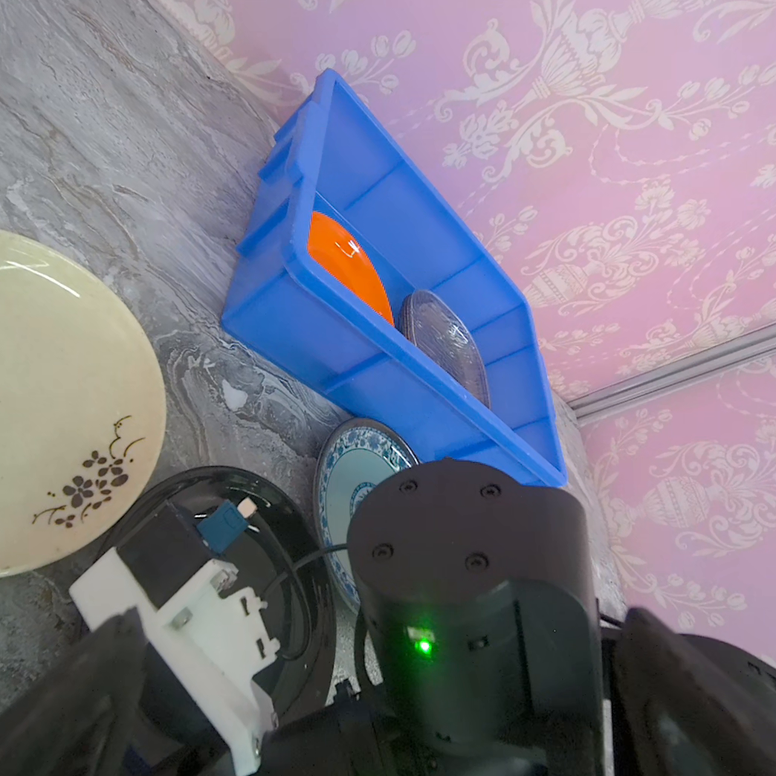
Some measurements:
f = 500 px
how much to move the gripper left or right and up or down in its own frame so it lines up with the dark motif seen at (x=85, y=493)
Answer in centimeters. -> left: 14; down: 8
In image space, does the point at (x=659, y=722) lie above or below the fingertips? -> below
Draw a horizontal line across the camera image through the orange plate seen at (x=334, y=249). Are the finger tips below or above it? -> below
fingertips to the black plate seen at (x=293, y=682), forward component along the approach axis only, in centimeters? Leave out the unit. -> 11
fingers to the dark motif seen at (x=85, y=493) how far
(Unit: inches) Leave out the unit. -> 8
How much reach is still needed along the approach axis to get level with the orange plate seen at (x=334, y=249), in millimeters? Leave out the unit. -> 383
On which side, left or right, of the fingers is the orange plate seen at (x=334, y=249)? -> left
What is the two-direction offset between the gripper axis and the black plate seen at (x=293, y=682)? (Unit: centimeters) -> left: 5; down: 19
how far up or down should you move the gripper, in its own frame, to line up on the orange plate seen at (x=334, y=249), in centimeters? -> down: 4
